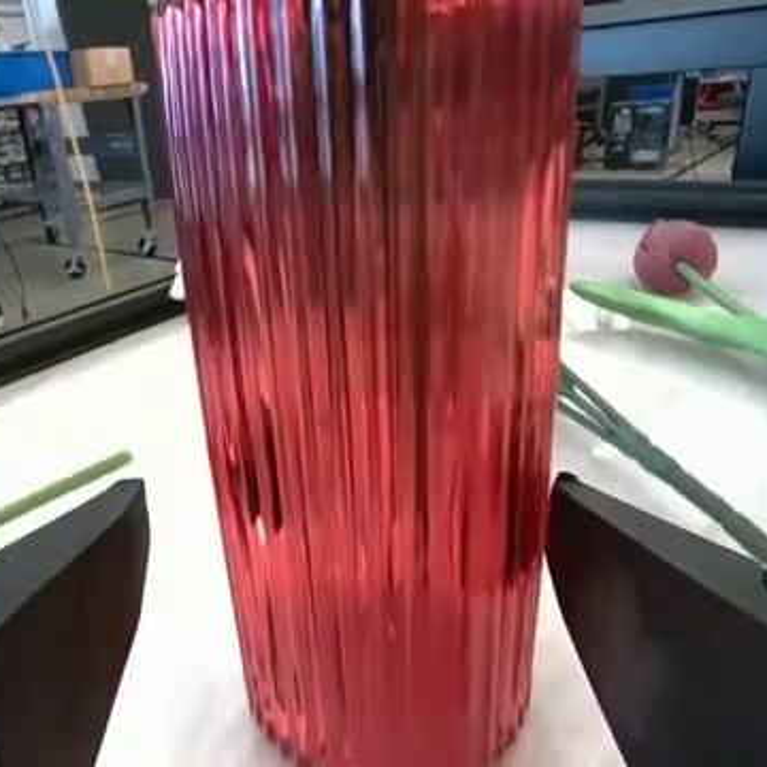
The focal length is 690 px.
**Euclidean distance, fingertips → the red vase at (373, 116)?**
Approx. 6 cm

